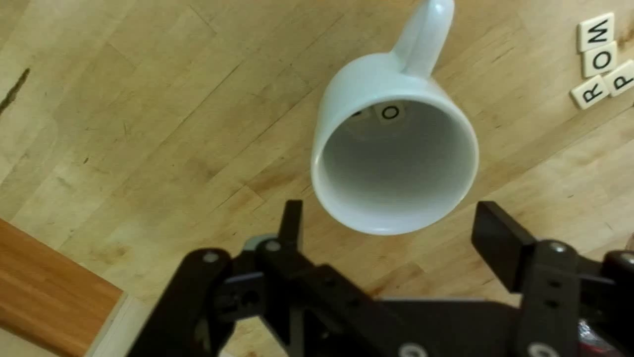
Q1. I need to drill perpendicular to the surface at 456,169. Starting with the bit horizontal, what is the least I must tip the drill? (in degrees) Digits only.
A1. 8

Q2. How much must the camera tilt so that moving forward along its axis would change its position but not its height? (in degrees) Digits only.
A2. 57

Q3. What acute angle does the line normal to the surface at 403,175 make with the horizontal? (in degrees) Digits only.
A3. 0

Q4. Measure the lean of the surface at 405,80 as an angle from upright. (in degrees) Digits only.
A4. 3

